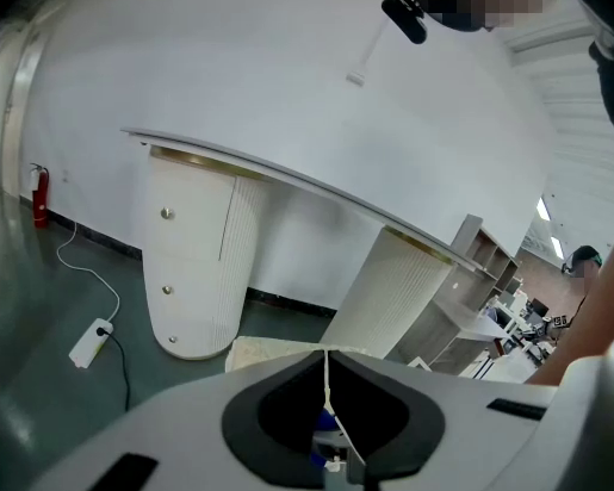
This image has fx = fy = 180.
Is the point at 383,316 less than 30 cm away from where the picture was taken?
No.

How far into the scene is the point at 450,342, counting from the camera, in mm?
798 mm.

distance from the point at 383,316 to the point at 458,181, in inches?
38.4 in.

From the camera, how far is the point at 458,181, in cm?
86.8 cm.

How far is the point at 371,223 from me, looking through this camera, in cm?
94.7 cm.

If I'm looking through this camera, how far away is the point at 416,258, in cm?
47.4 cm.

